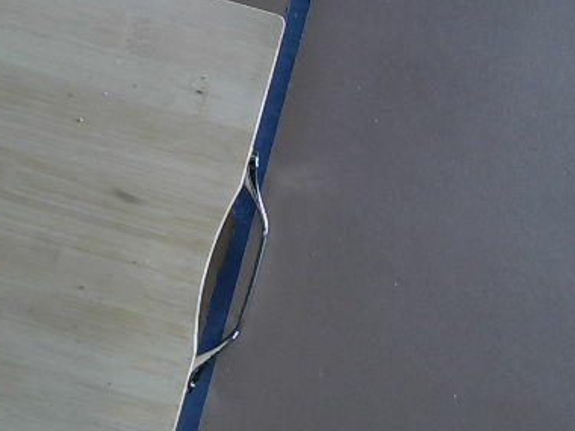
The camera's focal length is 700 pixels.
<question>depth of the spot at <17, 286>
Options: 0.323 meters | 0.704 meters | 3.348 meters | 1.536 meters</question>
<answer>0.323 meters</answer>
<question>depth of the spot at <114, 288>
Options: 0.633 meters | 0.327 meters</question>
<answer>0.327 meters</answer>
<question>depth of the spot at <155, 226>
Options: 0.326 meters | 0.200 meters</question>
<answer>0.326 meters</answer>
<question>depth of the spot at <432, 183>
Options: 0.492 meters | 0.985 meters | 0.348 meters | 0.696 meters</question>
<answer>0.348 meters</answer>
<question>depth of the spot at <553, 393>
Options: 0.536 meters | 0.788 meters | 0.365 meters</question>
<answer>0.365 meters</answer>
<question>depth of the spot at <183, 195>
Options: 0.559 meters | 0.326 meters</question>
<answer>0.326 meters</answer>
